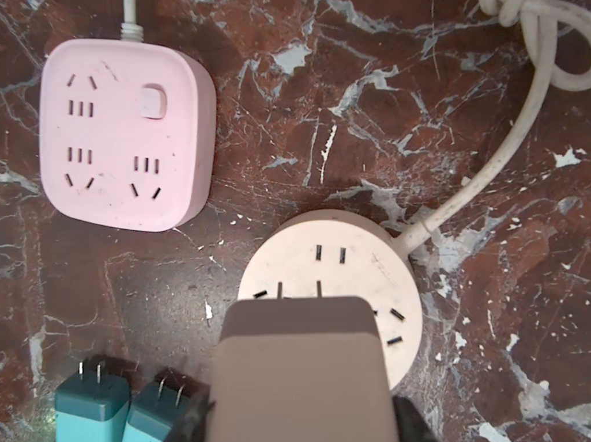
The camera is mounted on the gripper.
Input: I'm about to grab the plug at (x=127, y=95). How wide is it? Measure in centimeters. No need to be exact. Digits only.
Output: 10
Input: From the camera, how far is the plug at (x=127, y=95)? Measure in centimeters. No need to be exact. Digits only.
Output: 21
